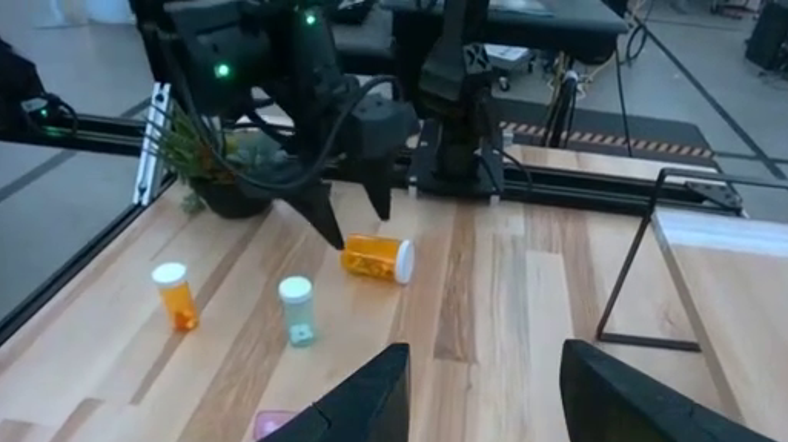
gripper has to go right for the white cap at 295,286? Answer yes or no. no
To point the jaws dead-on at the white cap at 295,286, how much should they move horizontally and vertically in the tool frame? To line the gripper up with the white cap at 295,286 in its own frame, it should move 132 mm to the left and 96 mm down.
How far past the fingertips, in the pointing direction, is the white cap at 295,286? Ignoring sideways offset, the white cap at 295,286 is ahead of the fingertips along the gripper's pointing direction by 289 mm.
